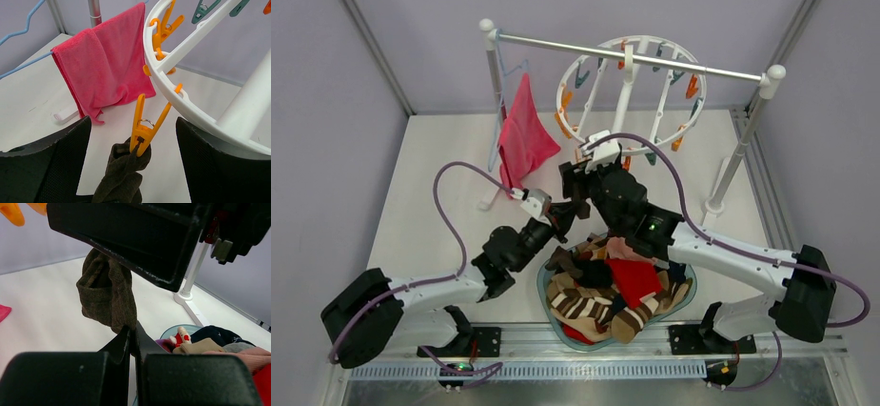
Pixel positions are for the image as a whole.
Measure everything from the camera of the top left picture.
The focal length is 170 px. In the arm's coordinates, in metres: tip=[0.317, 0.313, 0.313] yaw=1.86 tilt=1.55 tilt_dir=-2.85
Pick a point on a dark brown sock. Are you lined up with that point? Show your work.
Dark brown sock: at (125, 179)
Going straight down, the gripper lands at: (137, 189)
Gap right in the picture ≈ -0.009 m
Gap up in the picture ≈ -0.036 m (measured in the arm's xy plane; from this camera angle, the point appears above the landing spot)
Picture right, in the arm's axes = (cos(yaw), sin(yaw)) = (cos(1.86), sin(1.86)) = (-0.285, 0.958)
Picture up, in the arm's axes = (-sin(yaw), cos(yaw)) = (-0.958, -0.285)
Move = gap right × picture right + gap up × picture up = -0.009 × (-0.285, 0.958) + (-0.036) × (-0.958, -0.285) = (0.037, 0.002) m
Target = tip + move = (0.317, 0.313) + (0.037, 0.002) = (0.354, 0.315) m
Distance to move = √(0.037² + 0.002²) = 0.037 m
Lined up (within 0.02 m)? 0.037 ≥ 0.02, so no
